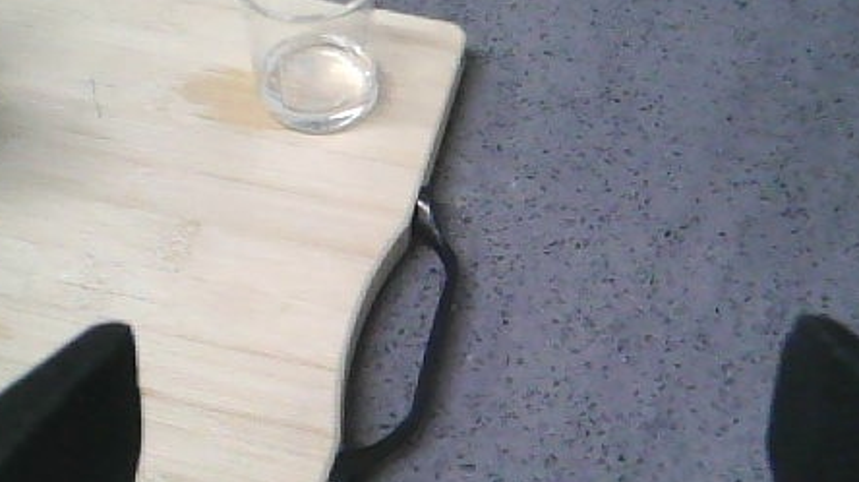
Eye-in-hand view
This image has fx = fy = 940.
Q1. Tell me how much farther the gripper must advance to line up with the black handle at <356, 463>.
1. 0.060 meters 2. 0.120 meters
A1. 2. 0.120 meters

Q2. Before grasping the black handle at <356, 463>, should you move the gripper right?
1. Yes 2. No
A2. 2. No

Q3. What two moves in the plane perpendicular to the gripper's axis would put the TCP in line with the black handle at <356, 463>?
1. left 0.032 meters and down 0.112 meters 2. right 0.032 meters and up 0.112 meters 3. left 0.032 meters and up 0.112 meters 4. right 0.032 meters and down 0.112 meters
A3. 1. left 0.032 meters and down 0.112 meters

